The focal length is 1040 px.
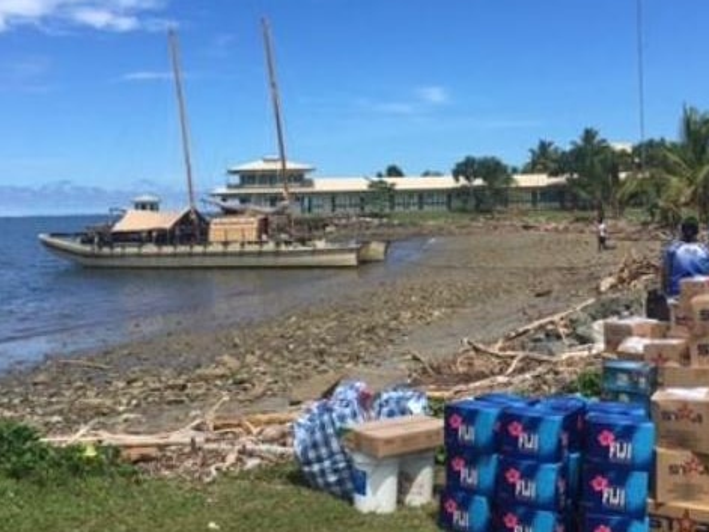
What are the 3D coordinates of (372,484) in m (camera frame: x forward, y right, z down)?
(7.25, 0.13, 1.52)

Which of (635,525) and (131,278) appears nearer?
(635,525)

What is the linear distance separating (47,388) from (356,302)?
50.9 feet

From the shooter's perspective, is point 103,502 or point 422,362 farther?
point 422,362

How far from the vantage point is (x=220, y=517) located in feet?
24.1

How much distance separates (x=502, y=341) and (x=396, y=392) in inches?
367

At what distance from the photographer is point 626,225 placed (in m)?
75.3

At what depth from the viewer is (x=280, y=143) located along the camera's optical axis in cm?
5393

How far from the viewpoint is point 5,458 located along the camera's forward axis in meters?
8.55

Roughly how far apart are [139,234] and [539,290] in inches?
1131

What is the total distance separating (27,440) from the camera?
8.81m

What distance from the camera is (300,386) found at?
49.9ft

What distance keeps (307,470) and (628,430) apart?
2.75 meters

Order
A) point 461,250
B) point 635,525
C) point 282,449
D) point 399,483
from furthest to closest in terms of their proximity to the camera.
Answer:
point 461,250, point 282,449, point 399,483, point 635,525

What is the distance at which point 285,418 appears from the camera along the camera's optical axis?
1052cm

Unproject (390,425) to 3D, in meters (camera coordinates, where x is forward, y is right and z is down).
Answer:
(7.46, 0.26, 1.14)

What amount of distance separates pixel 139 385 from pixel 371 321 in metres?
9.10

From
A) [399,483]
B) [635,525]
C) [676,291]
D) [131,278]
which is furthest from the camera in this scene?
[131,278]

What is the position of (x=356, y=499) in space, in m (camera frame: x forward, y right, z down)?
(7.38, 0.01, 1.65)

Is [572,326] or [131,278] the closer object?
[572,326]

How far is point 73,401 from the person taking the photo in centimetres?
1632

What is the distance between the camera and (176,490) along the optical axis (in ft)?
26.5

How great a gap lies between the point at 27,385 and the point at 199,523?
497 inches
